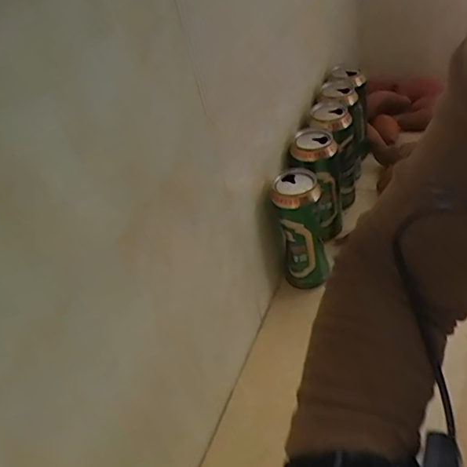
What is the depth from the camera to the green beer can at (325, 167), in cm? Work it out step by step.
Opposite edges: (315, 128), (324, 241)
Physical span parallel to the image plane ≈ 16.1 cm
Span in the image = sqrt((324 - 315)^2 + (241 - 128)^2) = 113 px
Focal length ≈ 510 px
Depth = focal length * physical span / span in the image = 510 * 16.1 / 113 = 72.7 cm
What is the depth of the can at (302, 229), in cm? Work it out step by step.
Opposite edges: (290, 168), (314, 288)
Physical span parallel to the image plane ≈ 15.9 cm
Span in the image = sqrt((314 - 290)^2 + (288 - 168)^2) = 122 px
Depth = focal length * physical span / span in the image = 510 * 15.9 / 122 = 66.5 cm
